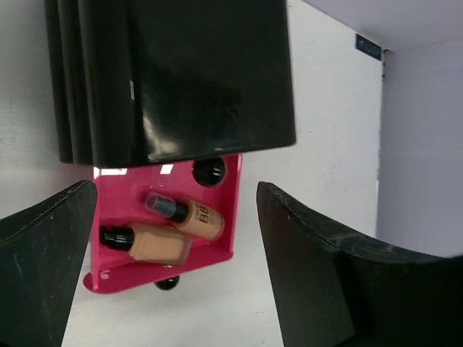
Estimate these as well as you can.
In gripper-forward terms, how far away is the tan bottle at (x=193, y=217) from the tips? Answer in a sentence.
The along-axis distance from the fingertips to the tan bottle at (x=193, y=217) works out to 8.6 cm.
In gripper-forward terms, how far away is the pink drawer at (x=233, y=198) from the tips? Answer in a sentence.
The along-axis distance from the fingertips to the pink drawer at (x=233, y=198) works out to 12.0 cm.
left or right for the tan bottle at (x=193, y=217)
Answer in a sentence.
In the photo, the tan bottle at (x=193, y=217) is found to the right of the gripper.
